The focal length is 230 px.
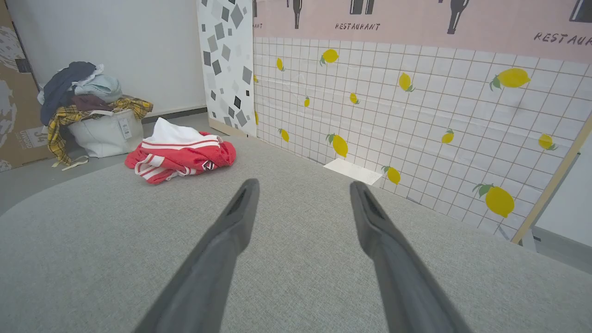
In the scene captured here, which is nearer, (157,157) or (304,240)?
(304,240)

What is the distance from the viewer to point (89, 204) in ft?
1.153

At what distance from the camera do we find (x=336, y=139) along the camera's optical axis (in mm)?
1021

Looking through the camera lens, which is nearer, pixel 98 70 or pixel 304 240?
pixel 304 240

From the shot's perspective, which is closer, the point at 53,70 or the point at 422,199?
the point at 422,199

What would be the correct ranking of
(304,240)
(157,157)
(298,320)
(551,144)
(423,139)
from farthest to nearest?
1. (423,139)
2. (551,144)
3. (157,157)
4. (304,240)
5. (298,320)

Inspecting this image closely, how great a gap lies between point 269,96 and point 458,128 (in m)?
0.855

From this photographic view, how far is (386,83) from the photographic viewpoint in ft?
2.645

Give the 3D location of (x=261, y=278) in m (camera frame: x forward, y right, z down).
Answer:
(0.242, -0.037, 0.121)

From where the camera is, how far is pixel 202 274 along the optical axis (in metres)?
0.064

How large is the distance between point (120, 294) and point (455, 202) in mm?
924

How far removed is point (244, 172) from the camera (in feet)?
1.443

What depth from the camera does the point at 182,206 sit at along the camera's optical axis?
0.344 metres

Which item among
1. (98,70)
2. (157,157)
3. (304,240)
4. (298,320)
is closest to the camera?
(298,320)

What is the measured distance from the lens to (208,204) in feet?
1.143

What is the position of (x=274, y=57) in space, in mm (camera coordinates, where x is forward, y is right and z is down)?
(1097, -105, -520)

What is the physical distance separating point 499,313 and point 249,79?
4.234 ft

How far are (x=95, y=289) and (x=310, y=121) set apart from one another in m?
0.960

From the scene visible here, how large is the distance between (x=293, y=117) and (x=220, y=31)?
0.680 m

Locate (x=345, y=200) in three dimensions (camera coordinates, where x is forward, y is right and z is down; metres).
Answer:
(0.378, 0.083, 0.059)

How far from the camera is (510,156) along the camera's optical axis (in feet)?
2.122

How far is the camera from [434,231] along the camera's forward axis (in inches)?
12.88

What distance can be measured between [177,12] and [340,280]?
203.0cm
